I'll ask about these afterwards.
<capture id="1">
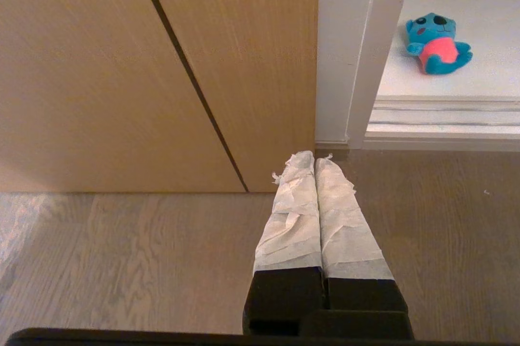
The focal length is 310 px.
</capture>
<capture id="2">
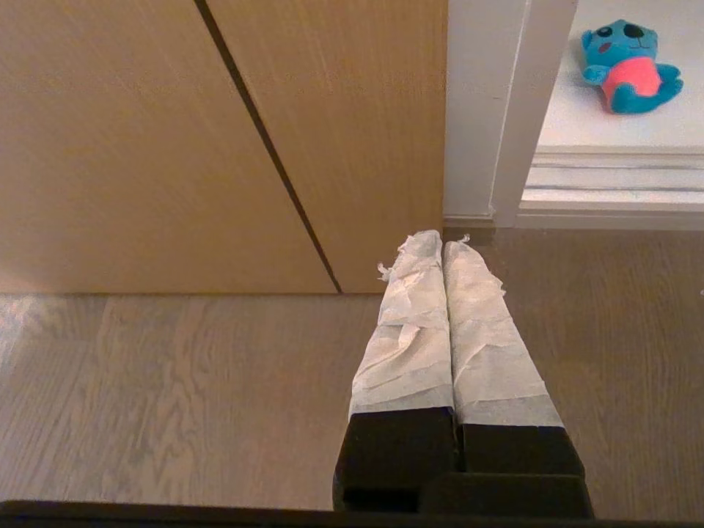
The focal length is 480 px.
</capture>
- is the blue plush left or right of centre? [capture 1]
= right
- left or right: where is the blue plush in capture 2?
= right
